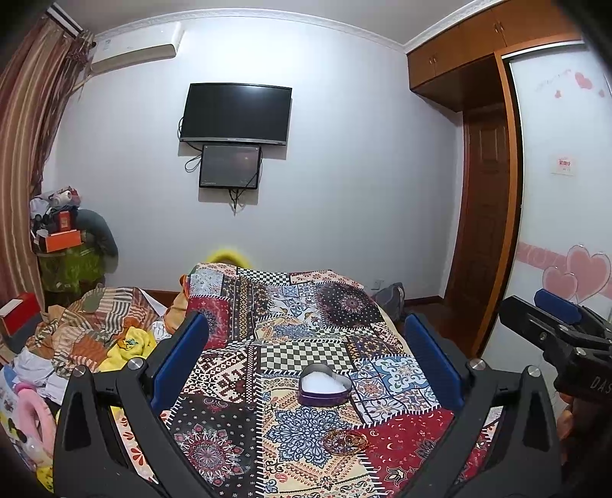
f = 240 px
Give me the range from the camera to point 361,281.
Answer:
1.92m
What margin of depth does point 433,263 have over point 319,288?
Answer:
1.10m
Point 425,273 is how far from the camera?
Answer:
2.09m
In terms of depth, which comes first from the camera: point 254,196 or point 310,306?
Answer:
point 310,306
